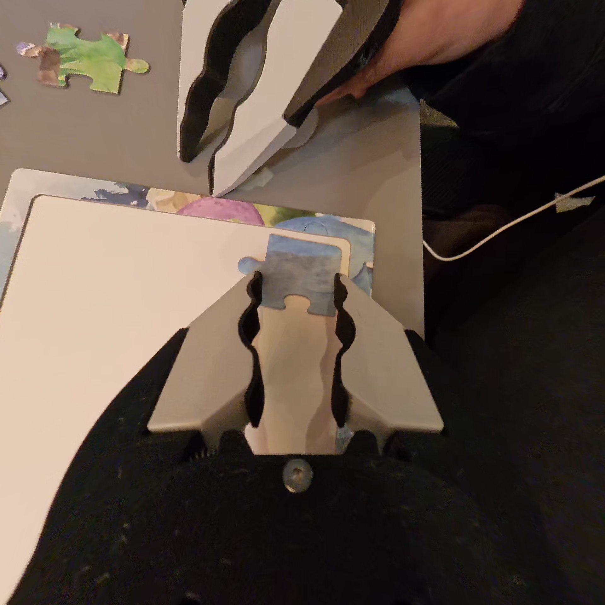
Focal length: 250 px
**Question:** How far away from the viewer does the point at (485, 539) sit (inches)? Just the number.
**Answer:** 1.7

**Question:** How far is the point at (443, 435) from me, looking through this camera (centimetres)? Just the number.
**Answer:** 6.1

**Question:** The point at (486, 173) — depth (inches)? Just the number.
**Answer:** 8.9

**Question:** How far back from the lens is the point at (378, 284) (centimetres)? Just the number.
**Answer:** 16.2

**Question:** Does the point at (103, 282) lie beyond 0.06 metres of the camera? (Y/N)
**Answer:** Y

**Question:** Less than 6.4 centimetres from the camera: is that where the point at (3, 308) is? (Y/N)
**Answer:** N

